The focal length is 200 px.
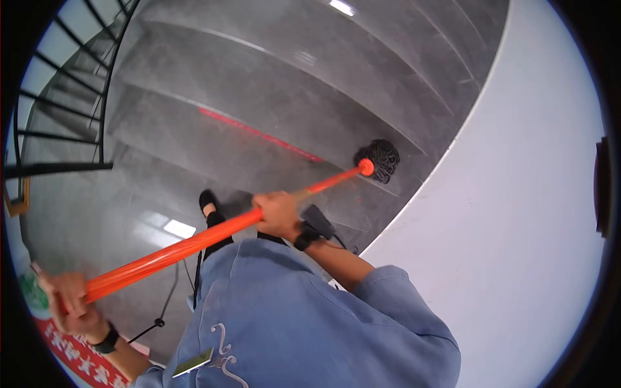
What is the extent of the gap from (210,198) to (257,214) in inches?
30.17

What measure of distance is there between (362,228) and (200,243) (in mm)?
1071

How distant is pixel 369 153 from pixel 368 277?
2.466 feet

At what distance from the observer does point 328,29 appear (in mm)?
664

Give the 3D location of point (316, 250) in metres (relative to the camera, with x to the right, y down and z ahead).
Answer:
(0.017, 0.119, 0.365)

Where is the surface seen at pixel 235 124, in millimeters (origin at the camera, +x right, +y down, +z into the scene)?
(-322, -284, 819)

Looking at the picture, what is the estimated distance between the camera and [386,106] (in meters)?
0.85

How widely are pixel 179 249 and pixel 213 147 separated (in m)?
0.71

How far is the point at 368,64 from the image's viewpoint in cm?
77.6

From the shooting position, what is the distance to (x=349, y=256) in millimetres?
359

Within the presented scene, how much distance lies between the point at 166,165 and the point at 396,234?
4.225 feet

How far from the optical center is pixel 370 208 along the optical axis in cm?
119.9

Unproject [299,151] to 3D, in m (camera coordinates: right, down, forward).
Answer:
(-0.039, -0.168, 0.919)

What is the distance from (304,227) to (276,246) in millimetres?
197

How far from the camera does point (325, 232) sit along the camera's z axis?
0.35 m

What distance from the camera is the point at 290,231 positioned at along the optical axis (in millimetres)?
370

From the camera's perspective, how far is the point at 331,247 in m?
0.36

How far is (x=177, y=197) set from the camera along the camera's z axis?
37.69 inches
